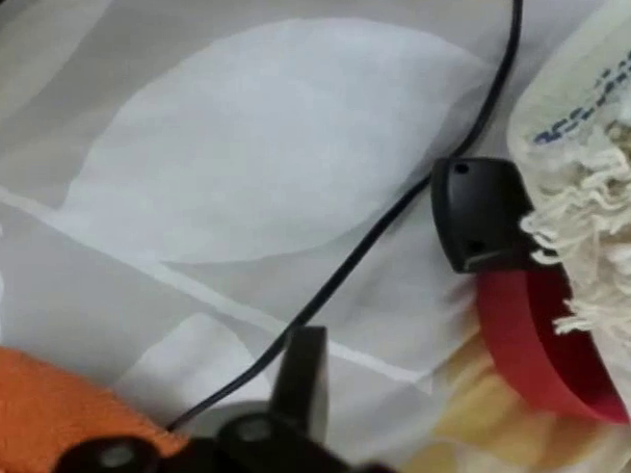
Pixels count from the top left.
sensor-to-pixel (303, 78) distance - 12.7 in
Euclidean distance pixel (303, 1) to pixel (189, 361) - 6.2 in
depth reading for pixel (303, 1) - 12.9 in
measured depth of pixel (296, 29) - 12.8 in
